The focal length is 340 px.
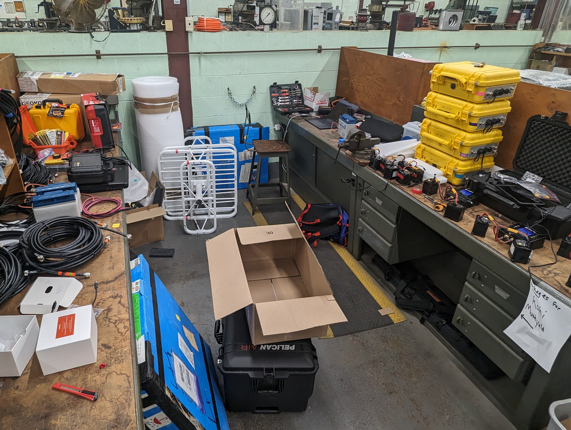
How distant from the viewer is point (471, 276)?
5.72 feet

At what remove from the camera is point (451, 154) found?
2.13 metres

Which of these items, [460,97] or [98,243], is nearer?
[98,243]

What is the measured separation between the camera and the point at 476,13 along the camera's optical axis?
5960mm

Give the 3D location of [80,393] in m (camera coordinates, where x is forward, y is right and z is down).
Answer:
(0.95, -0.58, 0.49)

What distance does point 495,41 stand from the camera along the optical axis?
4.32 metres

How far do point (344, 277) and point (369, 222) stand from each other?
1.49ft

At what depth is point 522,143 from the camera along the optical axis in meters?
2.02

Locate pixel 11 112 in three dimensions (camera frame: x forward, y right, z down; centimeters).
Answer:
(152, -136, -51)

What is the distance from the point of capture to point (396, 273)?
2.50m

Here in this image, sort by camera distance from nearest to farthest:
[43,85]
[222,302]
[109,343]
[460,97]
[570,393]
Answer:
[109,343], [222,302], [570,393], [460,97], [43,85]

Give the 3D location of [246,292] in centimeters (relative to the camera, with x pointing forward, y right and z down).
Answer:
(134, -16, 30)

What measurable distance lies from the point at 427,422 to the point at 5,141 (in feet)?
8.19

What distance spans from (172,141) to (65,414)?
2460 mm

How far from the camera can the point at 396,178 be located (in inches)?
85.1

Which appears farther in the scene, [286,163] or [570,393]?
[286,163]

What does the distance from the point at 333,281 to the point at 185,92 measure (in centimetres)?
233

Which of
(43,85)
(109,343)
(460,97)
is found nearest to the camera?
(109,343)

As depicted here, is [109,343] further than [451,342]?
No

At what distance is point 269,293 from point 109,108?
223 centimetres

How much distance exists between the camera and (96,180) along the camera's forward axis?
1923 millimetres

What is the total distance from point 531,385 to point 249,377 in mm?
1208

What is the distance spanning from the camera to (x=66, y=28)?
2.84m
